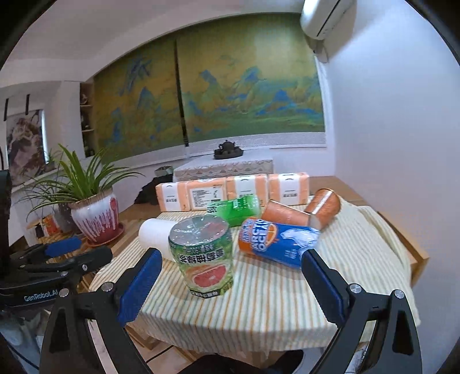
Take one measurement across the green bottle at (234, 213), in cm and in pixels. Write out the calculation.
Real size ~ 6.0 cm
Edge pixels: (231, 199), (237, 226)
Size in the image = sqrt((237 - 231)**2 + (226 - 199)**2) = 28 px
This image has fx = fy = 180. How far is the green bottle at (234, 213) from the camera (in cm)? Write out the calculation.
Distance = focal length * real size / size in the image = 180 * 6.0 / 28 = 38.6 cm
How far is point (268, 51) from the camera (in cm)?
132.6
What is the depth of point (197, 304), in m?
0.216
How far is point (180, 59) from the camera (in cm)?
146.1
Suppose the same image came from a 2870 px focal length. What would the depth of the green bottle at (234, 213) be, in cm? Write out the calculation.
Distance = focal length * real size / size in the image = 2870 * 6.0 / 28 = 615.0 cm
